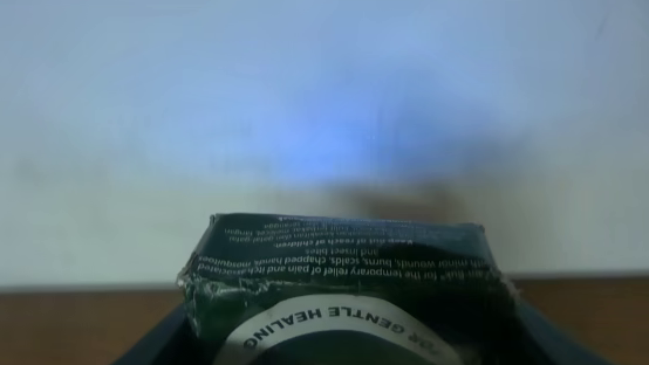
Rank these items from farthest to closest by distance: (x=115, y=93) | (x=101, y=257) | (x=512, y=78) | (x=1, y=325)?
(x=1, y=325) > (x=101, y=257) > (x=115, y=93) > (x=512, y=78)

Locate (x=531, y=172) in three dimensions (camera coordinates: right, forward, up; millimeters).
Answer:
(107, 195, 5)

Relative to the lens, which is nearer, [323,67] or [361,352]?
[361,352]

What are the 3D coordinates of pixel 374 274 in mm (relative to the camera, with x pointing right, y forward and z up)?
(9, 71, -17)

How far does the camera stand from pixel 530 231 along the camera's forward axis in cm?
23.3

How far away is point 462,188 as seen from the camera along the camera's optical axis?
0.21 metres

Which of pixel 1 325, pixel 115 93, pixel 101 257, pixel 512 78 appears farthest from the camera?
pixel 1 325

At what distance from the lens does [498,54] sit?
15.4 cm

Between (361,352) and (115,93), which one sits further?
(115,93)

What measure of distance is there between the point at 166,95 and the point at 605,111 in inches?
7.94

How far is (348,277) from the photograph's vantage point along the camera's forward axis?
0.231 feet

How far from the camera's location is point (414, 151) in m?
0.19

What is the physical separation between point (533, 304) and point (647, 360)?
0.07 m

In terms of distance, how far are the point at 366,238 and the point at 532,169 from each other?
15.2cm

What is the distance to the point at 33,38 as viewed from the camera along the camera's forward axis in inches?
6.65

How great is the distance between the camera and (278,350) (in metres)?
0.07

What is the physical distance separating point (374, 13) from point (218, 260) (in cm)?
11.6

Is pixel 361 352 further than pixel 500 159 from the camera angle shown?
No

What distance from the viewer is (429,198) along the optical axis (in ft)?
0.71

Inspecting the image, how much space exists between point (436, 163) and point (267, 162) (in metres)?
0.09

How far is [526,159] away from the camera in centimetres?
18.8

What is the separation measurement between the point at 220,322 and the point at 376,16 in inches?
4.98

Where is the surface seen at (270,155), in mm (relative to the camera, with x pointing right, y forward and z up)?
(-29, 201, 15)
